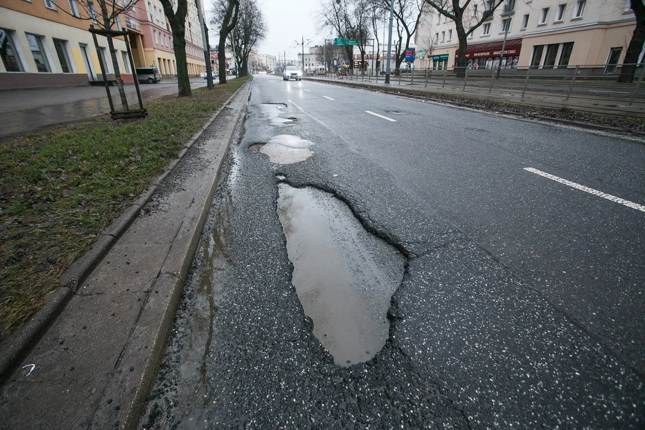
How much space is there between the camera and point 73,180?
12.1ft

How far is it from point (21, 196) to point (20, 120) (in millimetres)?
6777

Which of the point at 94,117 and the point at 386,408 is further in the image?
the point at 94,117

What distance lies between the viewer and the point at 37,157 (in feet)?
14.8

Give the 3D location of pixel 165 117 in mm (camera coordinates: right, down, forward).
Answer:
(-4204, -2593, 8070)

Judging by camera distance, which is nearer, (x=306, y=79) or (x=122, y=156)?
(x=122, y=156)

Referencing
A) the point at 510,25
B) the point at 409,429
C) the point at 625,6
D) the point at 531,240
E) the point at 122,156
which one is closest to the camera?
the point at 409,429

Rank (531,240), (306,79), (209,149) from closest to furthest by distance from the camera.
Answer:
(531,240), (209,149), (306,79)

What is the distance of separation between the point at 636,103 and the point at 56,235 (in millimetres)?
14407

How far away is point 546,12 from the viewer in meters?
32.0

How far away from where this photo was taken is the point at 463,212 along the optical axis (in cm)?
321

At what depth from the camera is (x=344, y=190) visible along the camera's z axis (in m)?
3.91

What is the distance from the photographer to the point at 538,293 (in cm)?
207

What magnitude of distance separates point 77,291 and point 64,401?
0.86 meters

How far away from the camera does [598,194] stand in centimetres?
354

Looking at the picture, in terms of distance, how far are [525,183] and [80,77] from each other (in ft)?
95.0

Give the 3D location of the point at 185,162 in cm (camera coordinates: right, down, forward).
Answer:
(-216, -82, 476)

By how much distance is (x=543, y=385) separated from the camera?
1504 mm

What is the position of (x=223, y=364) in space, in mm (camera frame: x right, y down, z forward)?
(-545, 816, 1655)

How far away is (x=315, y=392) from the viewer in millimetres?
1494

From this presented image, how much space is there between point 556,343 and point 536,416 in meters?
0.53

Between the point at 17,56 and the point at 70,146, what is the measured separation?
771 inches

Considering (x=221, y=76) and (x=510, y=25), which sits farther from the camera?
(x=510, y=25)
